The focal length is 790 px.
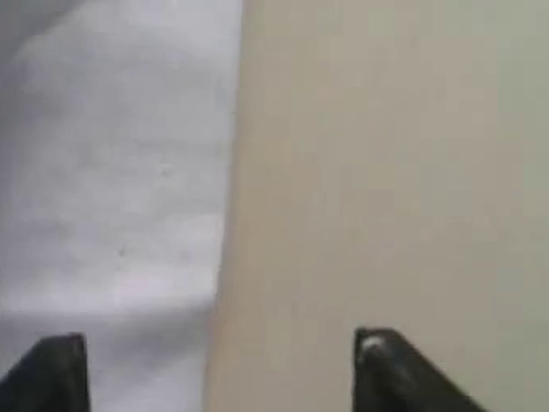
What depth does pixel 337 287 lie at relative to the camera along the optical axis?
156mm

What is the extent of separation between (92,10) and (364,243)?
0.220 ft

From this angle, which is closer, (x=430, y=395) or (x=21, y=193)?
(x=430, y=395)

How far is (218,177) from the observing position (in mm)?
149

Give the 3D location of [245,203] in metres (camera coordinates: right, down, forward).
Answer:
(-0.006, 0.000, 0.151)

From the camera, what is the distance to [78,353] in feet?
0.360

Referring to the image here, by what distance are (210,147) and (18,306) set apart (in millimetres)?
50

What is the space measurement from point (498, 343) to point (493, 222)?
0.081 feet

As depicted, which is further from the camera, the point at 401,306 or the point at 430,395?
the point at 401,306

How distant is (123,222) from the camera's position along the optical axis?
5.94 inches

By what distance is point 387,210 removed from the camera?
0.152 m

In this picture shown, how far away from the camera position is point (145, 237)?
15.2 centimetres

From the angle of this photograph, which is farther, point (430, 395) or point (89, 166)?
point (89, 166)

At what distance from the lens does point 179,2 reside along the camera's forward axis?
0.140 metres

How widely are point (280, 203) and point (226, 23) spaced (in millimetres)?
35

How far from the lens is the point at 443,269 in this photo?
156mm

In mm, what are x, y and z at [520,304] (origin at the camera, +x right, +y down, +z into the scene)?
(47, 19, 158)

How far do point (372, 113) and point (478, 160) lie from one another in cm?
2.2

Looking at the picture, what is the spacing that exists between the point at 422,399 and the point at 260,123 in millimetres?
67

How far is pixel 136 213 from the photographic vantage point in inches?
5.92

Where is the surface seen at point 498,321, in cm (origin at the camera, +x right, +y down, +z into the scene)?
(4.3, 2.2, 15.9)
